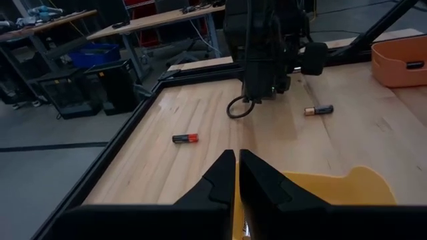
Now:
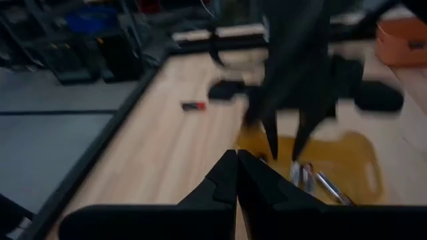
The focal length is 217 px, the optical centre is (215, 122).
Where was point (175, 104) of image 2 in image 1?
[166, 136]
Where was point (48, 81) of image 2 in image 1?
[50, 115]
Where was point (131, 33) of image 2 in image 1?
[131, 65]
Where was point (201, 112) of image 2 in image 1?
[193, 144]
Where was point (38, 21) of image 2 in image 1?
[44, 59]
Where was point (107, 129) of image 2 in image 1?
[92, 167]
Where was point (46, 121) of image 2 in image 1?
[45, 155]
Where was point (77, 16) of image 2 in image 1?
[81, 52]
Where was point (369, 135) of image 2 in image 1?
[378, 164]
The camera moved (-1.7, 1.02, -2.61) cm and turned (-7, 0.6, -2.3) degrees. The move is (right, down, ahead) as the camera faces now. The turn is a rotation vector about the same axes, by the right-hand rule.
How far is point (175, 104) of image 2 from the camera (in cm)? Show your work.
In image 1: (166, 136)
Lens distortion: small
Corrected for the turn = (166, 136) rotated by (7, -0.6, 2.3) degrees = (164, 107)
Parallax in x = 164 - 175 = -11 px
Pixels from centre = 164 - 215 = -51 px
Depth = (focal length · move right - pixels from centre · move ahead) / parallax = (217 · (-1.7) - (-51) · (-2.61)) / (-11) = (-368.9 - 133.11) / (-11) = -502.01 / (-11) = 45.6 cm
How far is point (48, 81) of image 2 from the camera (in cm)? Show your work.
In image 1: (50, 115)
Lens distortion: small
Corrected for the turn = (50, 115) rotated by (7, -0.6, 2.3) degrees = (45, 81)
Parallax in x = 45 - 48 = -3 px, too small to triangulate
Depth by eye ≈ 282.6 cm
